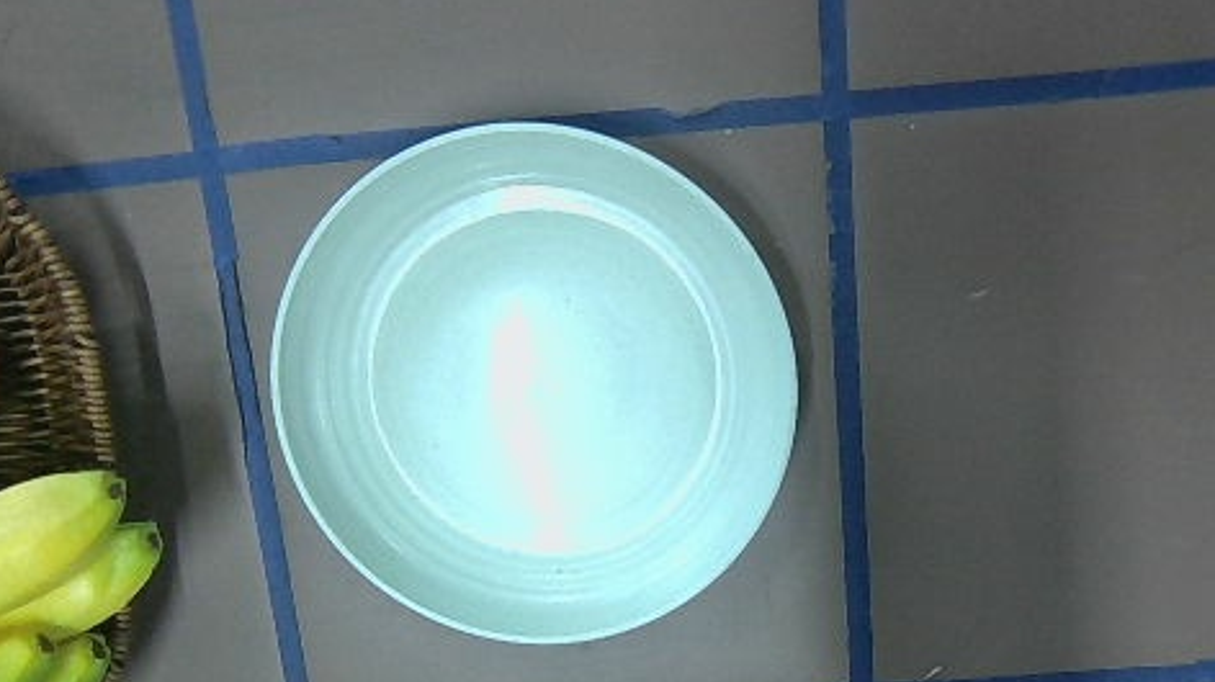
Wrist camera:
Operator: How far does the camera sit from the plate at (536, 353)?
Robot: 463 millimeters.
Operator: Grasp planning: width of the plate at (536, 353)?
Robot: 196 millimeters.
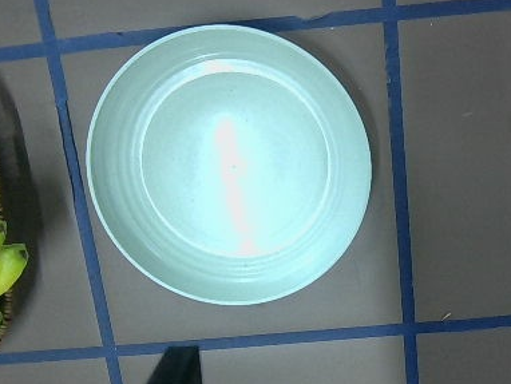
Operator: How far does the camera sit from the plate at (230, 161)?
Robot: 448 millimeters.
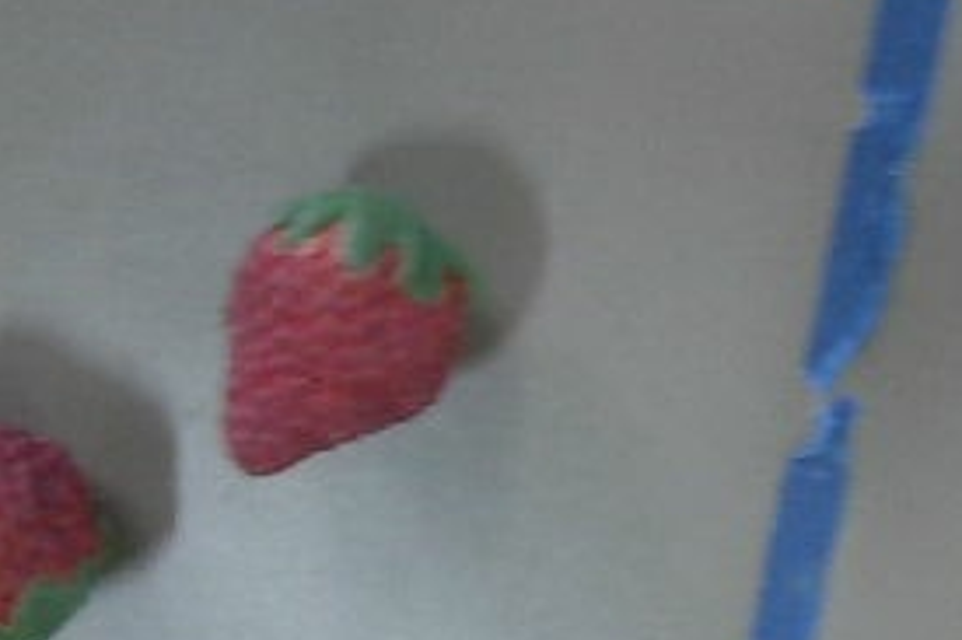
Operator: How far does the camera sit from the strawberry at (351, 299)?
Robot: 203 millimeters.
